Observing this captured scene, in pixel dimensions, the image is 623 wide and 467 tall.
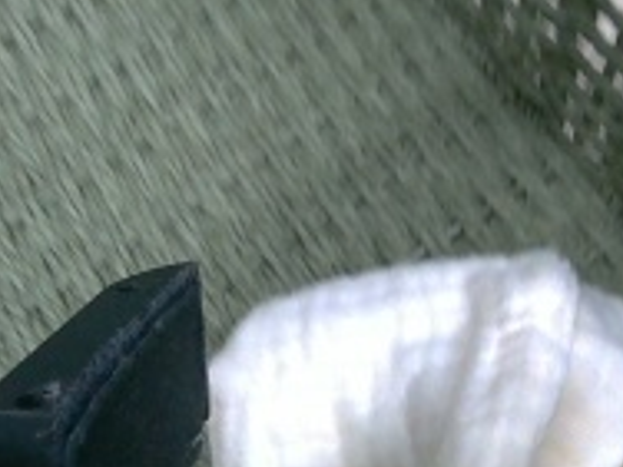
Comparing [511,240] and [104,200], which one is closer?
[511,240]

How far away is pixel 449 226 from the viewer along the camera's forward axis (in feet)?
0.641

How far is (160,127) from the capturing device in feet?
0.729

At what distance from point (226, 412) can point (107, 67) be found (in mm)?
127

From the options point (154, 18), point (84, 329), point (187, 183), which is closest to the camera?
point (84, 329)

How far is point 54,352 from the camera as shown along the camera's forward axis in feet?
0.253

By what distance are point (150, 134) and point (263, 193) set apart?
4.0 cm

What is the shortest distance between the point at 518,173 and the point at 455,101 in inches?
1.16

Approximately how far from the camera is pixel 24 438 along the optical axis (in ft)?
0.218

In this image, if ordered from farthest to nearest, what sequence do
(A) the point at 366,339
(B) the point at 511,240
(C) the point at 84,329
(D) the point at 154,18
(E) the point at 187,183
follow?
(D) the point at 154,18
(E) the point at 187,183
(B) the point at 511,240
(A) the point at 366,339
(C) the point at 84,329

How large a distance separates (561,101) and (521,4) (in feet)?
0.089

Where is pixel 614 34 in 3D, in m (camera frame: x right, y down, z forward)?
(0.067, -0.044, 0.152)

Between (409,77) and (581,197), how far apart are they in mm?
62

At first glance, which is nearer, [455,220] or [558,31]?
[558,31]

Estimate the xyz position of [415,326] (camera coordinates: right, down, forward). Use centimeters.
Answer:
(2.2, 2.0, 15.1)

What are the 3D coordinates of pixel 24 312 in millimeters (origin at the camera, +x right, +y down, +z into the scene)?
(-76, 22, 206)

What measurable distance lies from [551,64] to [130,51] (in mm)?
128

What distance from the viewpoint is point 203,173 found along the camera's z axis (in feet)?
0.703

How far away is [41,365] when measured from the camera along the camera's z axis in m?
0.075

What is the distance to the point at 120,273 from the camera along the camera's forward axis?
207 mm

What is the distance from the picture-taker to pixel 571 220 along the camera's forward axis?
0.622 feet

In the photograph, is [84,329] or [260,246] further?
[260,246]

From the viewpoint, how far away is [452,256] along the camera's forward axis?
0.192 metres
